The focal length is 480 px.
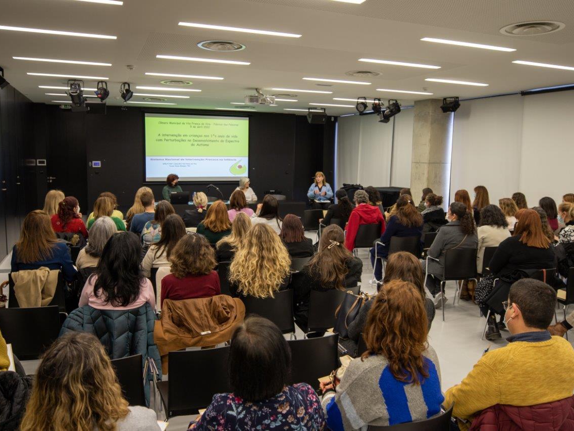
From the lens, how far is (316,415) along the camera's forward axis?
5.85 feet

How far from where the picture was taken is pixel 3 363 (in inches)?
90.4

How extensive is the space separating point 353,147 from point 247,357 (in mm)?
14845

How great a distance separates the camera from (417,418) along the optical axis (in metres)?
1.99

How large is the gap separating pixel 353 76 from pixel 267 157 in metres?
8.49

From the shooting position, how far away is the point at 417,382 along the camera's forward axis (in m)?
1.96

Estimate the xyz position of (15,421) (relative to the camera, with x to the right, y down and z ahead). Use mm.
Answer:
(-1161, 880, 2024)

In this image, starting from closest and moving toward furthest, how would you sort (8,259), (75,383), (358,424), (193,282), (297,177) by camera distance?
1. (75,383)
2. (358,424)
3. (193,282)
4. (8,259)
5. (297,177)

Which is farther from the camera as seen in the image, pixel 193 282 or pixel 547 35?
pixel 547 35

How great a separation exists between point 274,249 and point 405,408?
202cm

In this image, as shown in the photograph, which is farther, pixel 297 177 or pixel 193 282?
pixel 297 177

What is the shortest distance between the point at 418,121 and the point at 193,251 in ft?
30.6

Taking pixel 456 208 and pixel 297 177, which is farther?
pixel 297 177

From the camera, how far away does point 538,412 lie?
2099 mm

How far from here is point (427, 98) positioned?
1099 cm

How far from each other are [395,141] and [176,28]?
10.0 m

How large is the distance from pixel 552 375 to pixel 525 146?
28.5ft

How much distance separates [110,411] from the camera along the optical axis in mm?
1550

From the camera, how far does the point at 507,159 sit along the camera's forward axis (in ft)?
33.3

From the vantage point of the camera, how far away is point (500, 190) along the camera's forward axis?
1035 centimetres

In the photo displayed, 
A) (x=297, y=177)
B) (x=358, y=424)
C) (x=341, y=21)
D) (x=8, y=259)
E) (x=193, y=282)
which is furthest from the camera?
(x=297, y=177)

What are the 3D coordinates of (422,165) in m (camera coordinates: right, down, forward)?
(3.26, -1.19, 11.46)

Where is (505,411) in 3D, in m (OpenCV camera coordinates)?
(0.97, 0.87, 2.13)
